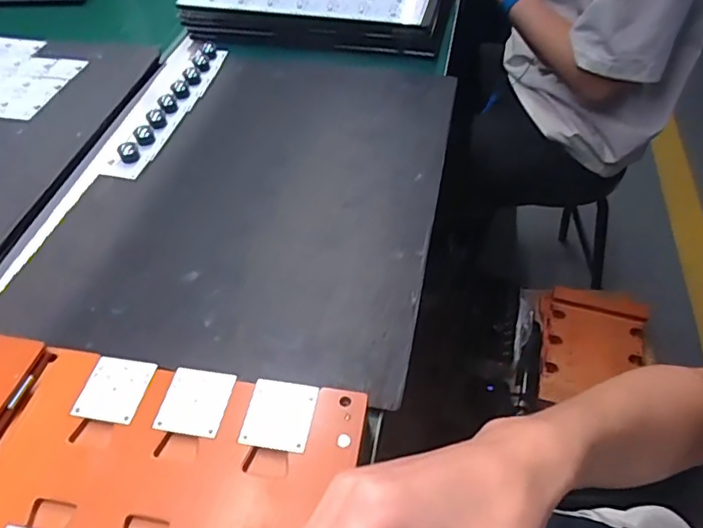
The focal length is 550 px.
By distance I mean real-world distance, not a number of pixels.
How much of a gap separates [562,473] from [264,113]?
517 millimetres

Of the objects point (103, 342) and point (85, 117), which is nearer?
point (103, 342)

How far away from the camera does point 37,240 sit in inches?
21.03

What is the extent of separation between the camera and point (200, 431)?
0.366 meters

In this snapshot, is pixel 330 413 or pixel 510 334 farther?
pixel 510 334

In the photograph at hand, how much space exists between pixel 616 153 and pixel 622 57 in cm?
17.8

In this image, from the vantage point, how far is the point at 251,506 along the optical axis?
0.335m

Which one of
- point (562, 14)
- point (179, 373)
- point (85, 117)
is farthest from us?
point (562, 14)

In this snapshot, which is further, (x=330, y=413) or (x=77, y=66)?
(x=77, y=66)

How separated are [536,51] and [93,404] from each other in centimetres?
84.2

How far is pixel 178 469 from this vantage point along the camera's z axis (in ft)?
1.156

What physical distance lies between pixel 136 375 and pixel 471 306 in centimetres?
86.4

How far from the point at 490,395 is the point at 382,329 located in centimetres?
62.1

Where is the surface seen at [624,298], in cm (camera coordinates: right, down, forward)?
(52.4, 6.7, 106.2)

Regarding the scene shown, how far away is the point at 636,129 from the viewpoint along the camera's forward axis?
84.7cm

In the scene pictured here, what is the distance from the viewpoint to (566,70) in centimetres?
93.3

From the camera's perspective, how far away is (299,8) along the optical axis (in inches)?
30.00

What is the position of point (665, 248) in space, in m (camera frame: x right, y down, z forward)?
(0.793, -0.040, 1.397)

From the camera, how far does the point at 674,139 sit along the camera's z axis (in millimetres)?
1158

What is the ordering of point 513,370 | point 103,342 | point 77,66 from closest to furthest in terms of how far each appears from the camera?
point 103,342 → point 77,66 → point 513,370

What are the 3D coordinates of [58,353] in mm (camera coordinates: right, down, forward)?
(-217, 66, 410)

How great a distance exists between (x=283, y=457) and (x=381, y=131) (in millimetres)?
413

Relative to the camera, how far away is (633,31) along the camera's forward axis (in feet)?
2.398
